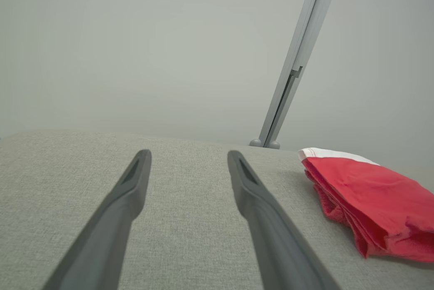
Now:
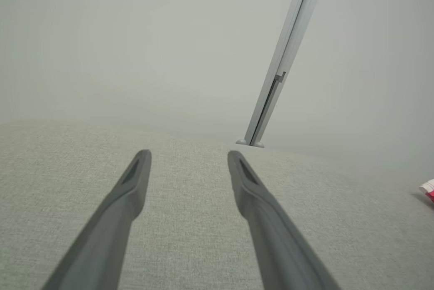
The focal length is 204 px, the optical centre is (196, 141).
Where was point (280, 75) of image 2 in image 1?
[296, 70]
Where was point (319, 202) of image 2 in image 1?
hidden
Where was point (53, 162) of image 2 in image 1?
[62, 180]
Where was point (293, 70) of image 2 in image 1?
[309, 64]
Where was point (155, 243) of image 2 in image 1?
[180, 275]
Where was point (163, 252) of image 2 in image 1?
[190, 287]
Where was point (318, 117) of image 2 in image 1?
[337, 113]
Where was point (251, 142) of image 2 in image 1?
[266, 142]
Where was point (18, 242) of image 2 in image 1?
[26, 281]
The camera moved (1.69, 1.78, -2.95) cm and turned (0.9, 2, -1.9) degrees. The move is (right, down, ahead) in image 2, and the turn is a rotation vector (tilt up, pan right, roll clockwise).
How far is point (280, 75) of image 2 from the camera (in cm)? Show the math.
Match in image 1: (296, 70)
Lens distortion: small
With the camera's turn undone = (296, 70) rotated by (-0.9, -2, 1.9) degrees = (289, 78)
Shift in x = 289 - 280 = 9 px, too small to triangulate
Depth ≈ 66.5 cm
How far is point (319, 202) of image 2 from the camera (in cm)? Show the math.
Match in image 1: hidden, so can't triangulate
Depth ≈ 30.4 cm
